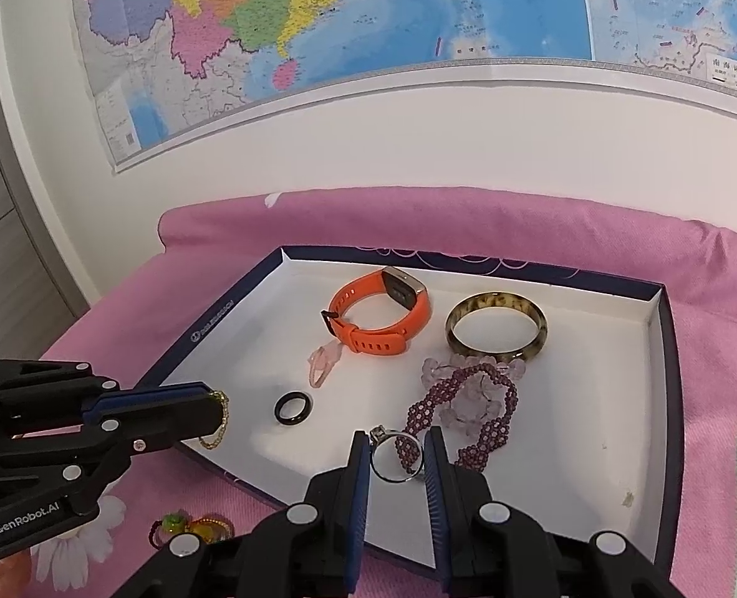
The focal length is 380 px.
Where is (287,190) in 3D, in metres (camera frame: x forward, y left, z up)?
(0.429, 0.094, 0.127)

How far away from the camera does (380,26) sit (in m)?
0.263

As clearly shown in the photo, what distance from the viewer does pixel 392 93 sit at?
30.0cm

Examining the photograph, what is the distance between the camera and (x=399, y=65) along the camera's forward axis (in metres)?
0.279

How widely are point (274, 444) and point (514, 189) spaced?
269mm

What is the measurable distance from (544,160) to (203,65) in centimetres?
39.1

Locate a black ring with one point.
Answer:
(292,407)

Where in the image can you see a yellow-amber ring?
(204, 528)

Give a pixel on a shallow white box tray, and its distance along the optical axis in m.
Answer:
(610, 415), 0.157 m

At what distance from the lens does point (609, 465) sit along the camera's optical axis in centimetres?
13.7

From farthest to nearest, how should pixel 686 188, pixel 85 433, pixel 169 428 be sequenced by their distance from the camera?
pixel 686 188 > pixel 169 428 > pixel 85 433

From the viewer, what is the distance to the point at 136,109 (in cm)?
48.0

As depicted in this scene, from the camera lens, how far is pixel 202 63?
0.368m

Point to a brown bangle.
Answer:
(495, 331)

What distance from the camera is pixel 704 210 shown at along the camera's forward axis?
0.207m

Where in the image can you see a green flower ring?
[167,525]

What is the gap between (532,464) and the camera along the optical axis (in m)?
0.151

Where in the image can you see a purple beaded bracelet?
(494, 435)

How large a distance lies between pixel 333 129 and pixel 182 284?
0.784 ft

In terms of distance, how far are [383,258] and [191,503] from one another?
20.8 cm

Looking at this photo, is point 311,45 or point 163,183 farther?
point 163,183

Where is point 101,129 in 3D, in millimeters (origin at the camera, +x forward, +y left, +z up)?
(566, 524, 350)

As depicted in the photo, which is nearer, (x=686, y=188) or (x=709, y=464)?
(x=709, y=464)
